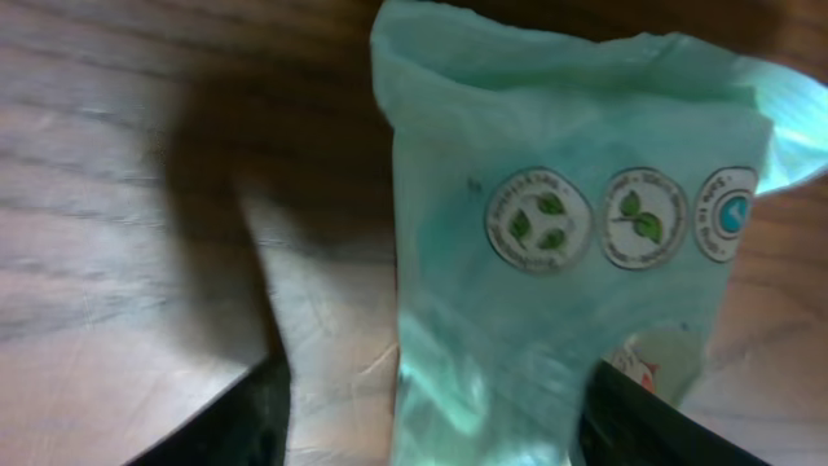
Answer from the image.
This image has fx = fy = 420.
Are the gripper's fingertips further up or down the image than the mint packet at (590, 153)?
down
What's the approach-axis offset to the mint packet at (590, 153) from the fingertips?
0.7cm
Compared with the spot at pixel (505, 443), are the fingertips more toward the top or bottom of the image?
top
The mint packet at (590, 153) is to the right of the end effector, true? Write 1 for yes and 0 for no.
1
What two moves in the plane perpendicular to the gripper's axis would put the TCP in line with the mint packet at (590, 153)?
3.4cm right; 5.1cm up
